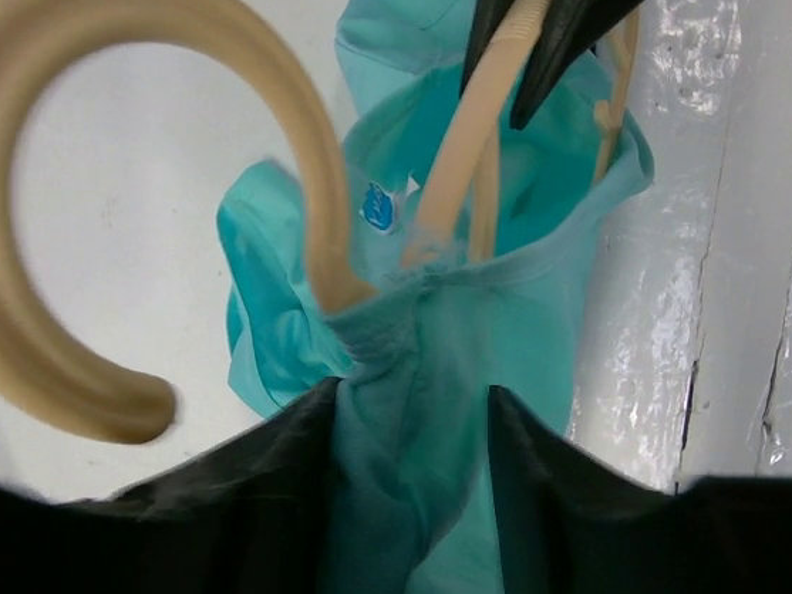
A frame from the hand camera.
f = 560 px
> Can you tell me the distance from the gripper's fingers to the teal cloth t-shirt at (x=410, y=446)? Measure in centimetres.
2.8cm.
